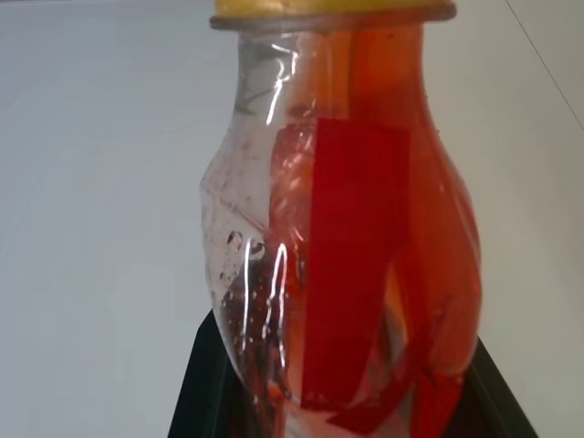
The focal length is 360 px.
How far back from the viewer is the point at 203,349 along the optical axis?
0.220 feet

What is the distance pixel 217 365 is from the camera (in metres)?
0.064

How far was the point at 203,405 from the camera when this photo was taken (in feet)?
0.192
